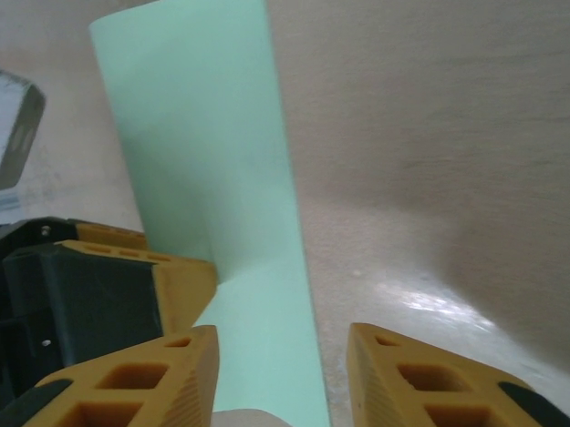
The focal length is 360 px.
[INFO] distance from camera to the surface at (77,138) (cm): 28.0
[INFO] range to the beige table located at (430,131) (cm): 9.1
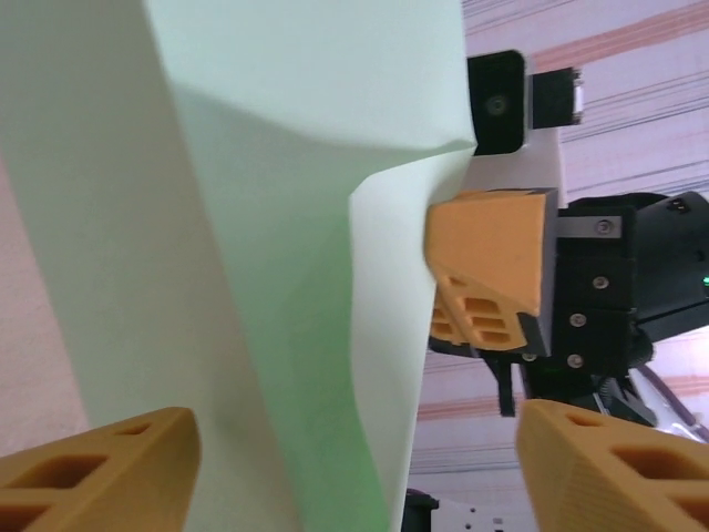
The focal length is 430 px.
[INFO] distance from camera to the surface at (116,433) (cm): 7.8
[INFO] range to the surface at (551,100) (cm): 18.1
